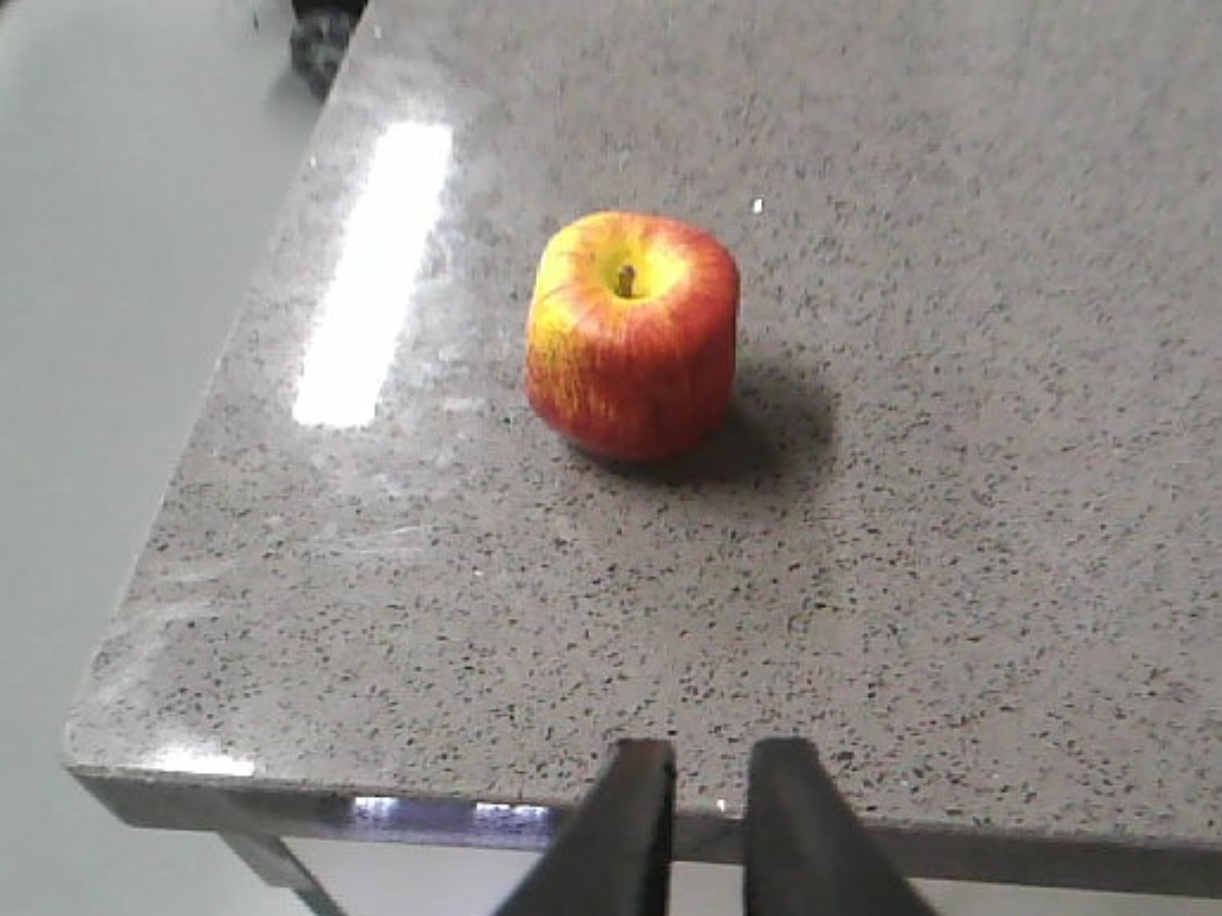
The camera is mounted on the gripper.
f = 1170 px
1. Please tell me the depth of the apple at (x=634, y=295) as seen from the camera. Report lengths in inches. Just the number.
13.6
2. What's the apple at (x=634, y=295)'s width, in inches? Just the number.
2.4
